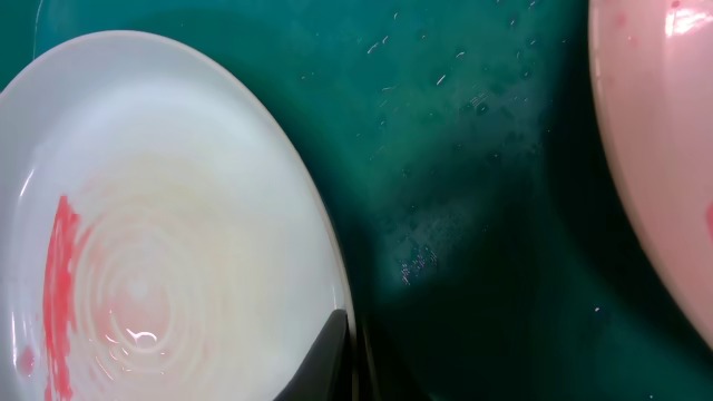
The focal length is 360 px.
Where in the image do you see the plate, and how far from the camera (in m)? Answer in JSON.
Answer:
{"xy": [156, 223], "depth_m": 0.129}

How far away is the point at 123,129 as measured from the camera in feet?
0.438

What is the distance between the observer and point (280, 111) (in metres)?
0.116

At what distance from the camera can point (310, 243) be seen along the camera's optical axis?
0.107 metres

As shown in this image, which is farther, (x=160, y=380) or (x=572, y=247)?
(x=160, y=380)

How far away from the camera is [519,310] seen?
8.9cm

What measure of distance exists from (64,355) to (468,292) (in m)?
0.165

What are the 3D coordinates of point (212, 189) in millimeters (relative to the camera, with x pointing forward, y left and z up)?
(120, 47, 3)

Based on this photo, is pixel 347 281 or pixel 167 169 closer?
pixel 347 281

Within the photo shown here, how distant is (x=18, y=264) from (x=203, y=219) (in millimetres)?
105

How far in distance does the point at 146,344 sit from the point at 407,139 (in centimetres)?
12.0

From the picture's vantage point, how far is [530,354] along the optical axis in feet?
0.291

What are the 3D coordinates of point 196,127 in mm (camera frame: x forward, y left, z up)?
(122, 53, 24)

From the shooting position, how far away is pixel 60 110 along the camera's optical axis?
5.48 inches

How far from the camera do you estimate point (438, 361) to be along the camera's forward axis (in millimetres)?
97

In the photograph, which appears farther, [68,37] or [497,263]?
[68,37]

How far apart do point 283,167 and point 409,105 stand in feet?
0.136

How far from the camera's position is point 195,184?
0.122 m
